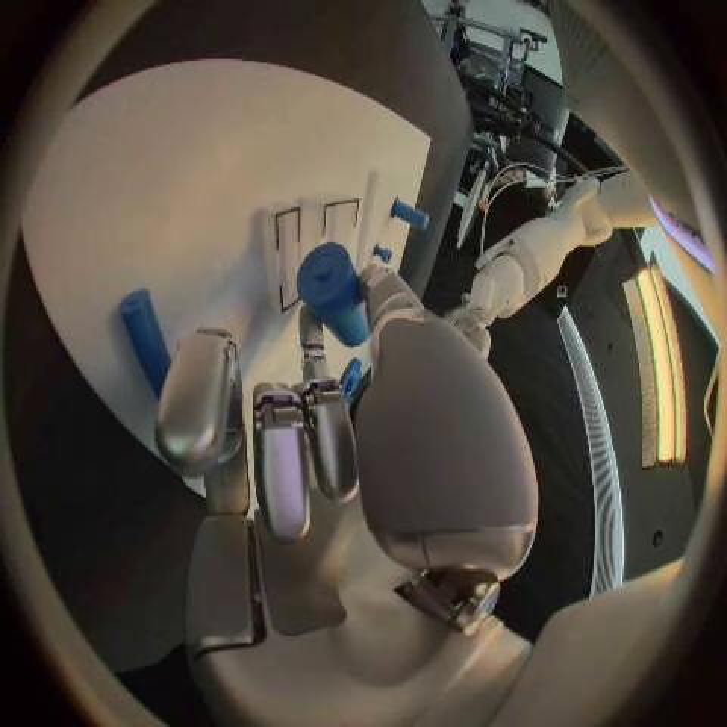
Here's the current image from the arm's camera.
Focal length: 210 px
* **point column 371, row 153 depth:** 14.5 centimeters
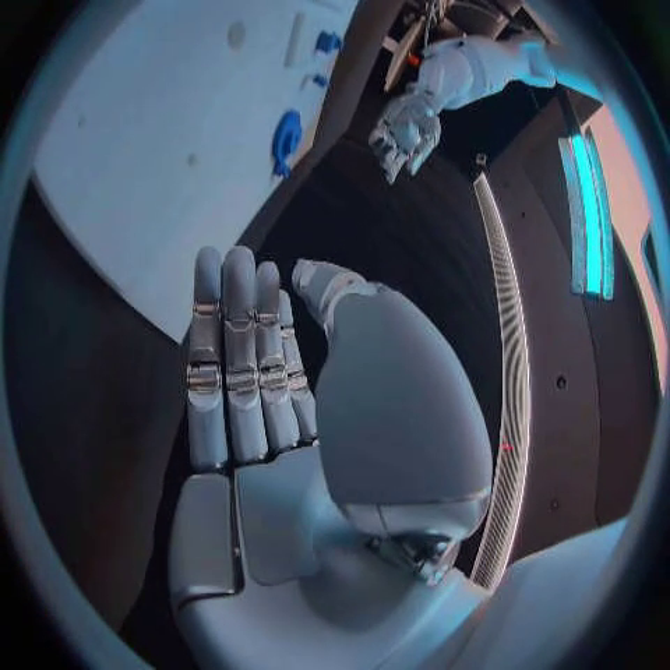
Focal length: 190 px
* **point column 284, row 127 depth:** 17.5 centimeters
